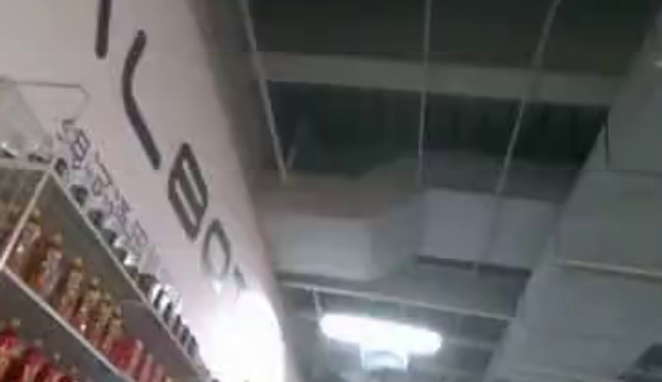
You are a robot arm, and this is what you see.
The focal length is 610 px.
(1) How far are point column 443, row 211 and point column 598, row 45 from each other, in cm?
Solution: 192.5 centimeters.
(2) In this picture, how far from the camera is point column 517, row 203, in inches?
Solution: 186.4 inches.
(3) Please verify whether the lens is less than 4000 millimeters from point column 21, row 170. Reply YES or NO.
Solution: YES.
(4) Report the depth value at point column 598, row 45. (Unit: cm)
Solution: 358.2 centimeters.
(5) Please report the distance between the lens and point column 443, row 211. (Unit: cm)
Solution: 515.6 centimeters.
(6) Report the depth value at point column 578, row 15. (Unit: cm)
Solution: 370.0 centimeters.
